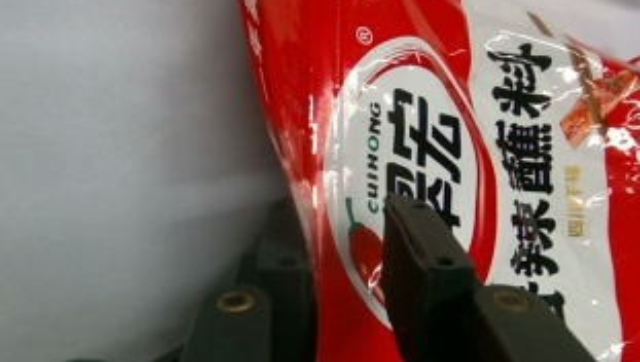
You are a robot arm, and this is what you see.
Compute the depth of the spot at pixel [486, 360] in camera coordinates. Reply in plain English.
Depth: 66 millimetres.
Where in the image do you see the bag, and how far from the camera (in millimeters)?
[509, 163], 157 millimetres
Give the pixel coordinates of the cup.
I can't tell, because I don't see any cup.
